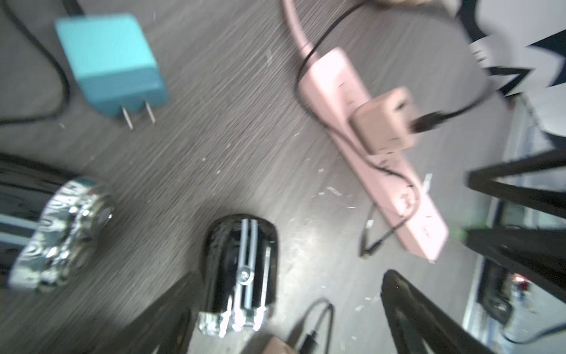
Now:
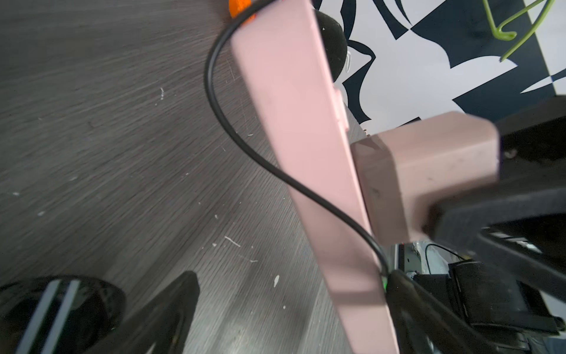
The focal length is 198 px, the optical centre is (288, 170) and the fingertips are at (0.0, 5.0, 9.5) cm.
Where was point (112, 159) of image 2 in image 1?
[246, 127]
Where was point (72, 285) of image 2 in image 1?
[253, 222]
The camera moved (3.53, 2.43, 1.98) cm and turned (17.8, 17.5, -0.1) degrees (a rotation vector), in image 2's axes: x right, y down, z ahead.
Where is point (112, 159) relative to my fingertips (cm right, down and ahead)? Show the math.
Match in image 1: (246, 127)
Lens distortion: small
Without the rotation = (246, 127) rotated by (-17.8, -17.5, 0.1) degrees = (177, 188)
Disparity in x = 177 − 112 = 65 px
Pixels from centre = 177 − 288 = -111 px
Depth = (focal length × move right − pixels from centre × move ahead) / disparity = (198 × 3.53 − (-111) × 1.98) / 65 = (698.94 − (-219.78)) / 65 = 918.72 / 65 = 14.1 cm
Right of the camera = (x − centre x) × depth / focal length = (112 − 288) × 14.1 / 198 = -12.5 cm
Down from the camera = (y − centre y) × depth / focal length = (159 − 170) × 14.1 / 198 = -0.8 cm
Offset = (right, down, depth) − fingertips = (-12.5, -0.8, 14.1) − (0.0, 5.0, 9.5) = (-12.5, -5.8, 4.6) cm
Between the fingers? no
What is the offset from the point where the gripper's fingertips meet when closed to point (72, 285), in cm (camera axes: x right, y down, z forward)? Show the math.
Match in image 1: (253, 222)
Lens distortion: small
Without the rotation = (253, 222) rotated by (-17.8, -17.5, 0.1) degrees = (172, 308)
Disparity in x = 172 − 72 = 100 px
Pixels from centre = 172 − 288 = -116 px
Depth = (focal length × move right − pixels from centre × move ahead) / disparity = (198 × 3.53 − (-116) × 1.98) / 100 = (698.94 − (-229.68)) / 100 = 928.62 / 100 = 9.3 cm
Right of the camera ≈ -10.1 cm
Down from the camera ≈ 5.0 cm
Offset = (right, down, depth) − fingertips = (-10.1, 5.0, 9.3) − (0.0, 5.0, 9.5) = (-10.1, 0.0, -0.2) cm
Between the fingers? no
